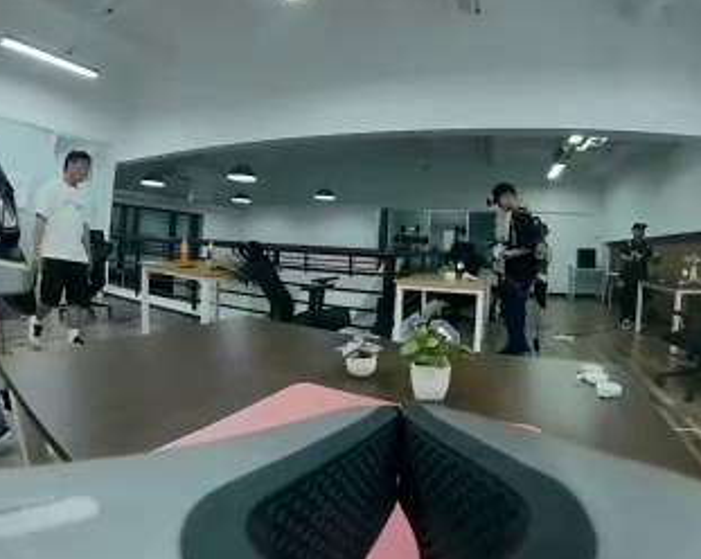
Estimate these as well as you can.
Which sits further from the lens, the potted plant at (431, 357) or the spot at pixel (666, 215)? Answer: spot at pixel (666, 215)
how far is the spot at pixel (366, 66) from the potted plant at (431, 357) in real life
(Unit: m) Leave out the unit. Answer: 3.17
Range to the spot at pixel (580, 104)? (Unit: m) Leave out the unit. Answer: 2.14
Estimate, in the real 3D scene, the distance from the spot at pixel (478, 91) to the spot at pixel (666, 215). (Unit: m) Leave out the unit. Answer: 3.31
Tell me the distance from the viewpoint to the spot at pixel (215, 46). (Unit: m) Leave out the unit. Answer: 3.63
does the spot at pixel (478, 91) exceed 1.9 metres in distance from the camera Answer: yes
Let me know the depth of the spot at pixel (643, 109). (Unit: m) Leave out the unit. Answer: 1.91
